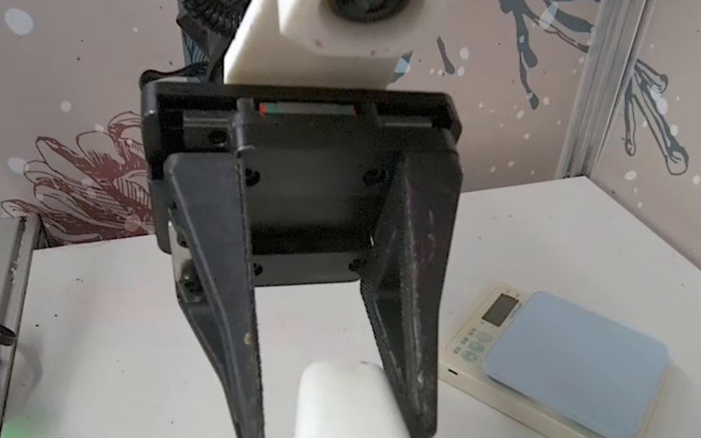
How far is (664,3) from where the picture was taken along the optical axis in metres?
0.74

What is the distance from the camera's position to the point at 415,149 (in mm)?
187

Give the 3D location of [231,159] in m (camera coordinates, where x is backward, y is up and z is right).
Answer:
(-0.168, 0.015, -0.033)

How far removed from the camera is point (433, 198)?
0.18 m

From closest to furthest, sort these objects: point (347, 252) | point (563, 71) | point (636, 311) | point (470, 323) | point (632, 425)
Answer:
point (347, 252) < point (632, 425) < point (470, 323) < point (636, 311) < point (563, 71)

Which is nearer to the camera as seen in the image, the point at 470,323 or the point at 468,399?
the point at 468,399

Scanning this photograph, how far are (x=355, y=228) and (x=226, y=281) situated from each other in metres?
0.07

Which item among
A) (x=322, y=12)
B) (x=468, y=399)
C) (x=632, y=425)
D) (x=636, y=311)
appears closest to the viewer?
(x=322, y=12)

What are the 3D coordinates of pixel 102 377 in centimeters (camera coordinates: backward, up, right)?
(-48.2, -12.7, -21.1)

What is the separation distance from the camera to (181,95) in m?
0.18

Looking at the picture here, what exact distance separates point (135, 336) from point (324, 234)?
379 millimetres

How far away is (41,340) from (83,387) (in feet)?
0.25

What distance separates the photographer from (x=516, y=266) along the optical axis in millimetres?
641

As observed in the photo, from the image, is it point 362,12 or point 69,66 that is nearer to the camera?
point 362,12

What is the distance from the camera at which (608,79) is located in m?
0.81

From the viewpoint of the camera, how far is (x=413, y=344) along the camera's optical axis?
16.3cm

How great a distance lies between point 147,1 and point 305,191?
20.14 inches

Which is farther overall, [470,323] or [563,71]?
[563,71]

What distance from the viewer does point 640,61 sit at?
784mm

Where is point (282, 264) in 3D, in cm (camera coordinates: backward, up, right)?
(-21.1, -1.6, -2.4)

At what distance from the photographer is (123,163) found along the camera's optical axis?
2.252ft

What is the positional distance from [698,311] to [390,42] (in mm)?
587

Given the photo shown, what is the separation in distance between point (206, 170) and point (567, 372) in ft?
1.29
